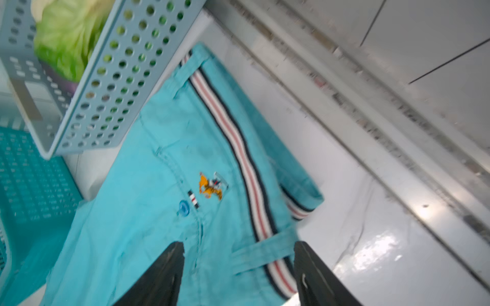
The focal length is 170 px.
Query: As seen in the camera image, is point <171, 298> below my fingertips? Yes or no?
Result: yes
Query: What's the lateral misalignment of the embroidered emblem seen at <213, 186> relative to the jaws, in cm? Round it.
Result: 3cm left
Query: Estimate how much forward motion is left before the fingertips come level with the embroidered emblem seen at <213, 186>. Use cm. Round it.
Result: around 8cm
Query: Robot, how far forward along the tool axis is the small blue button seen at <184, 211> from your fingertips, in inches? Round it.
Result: around 3in
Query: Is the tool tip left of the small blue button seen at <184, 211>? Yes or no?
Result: no
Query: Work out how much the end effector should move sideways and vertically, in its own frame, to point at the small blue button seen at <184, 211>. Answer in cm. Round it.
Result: 6cm left, 5cm down
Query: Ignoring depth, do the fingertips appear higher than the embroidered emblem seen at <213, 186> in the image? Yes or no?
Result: no
